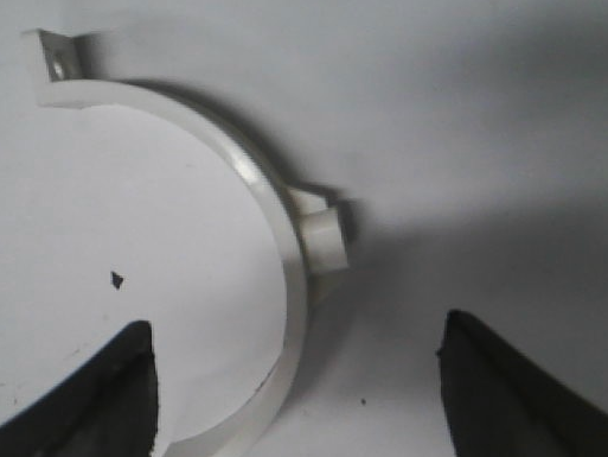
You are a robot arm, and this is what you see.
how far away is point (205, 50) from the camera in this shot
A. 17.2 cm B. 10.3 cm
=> A
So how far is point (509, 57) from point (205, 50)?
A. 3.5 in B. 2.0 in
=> A
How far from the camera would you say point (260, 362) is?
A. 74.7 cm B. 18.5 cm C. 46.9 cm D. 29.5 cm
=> B
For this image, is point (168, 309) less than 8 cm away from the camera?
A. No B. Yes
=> A
